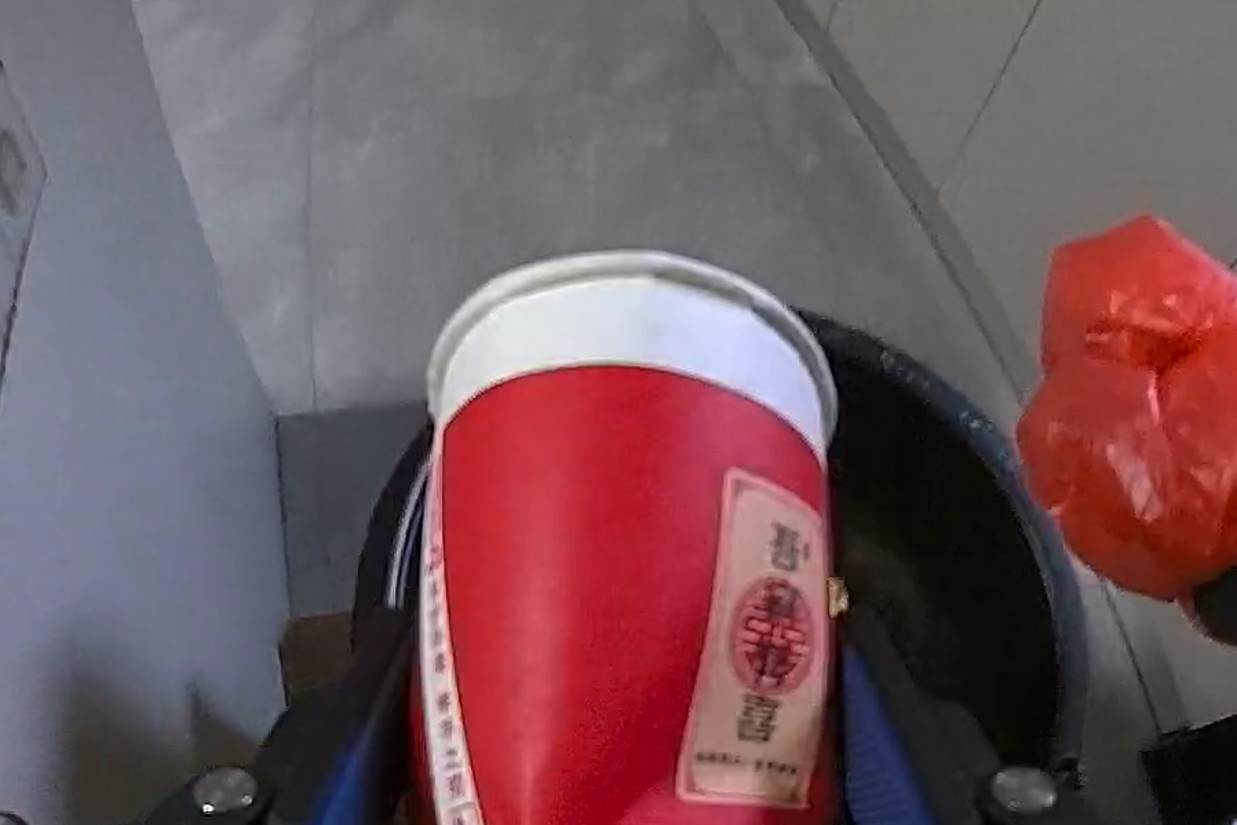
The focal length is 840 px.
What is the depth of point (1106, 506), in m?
0.115
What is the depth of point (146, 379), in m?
0.460
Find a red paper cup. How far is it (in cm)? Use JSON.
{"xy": [626, 657], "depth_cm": 7.8}
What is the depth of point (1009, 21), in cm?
89.2
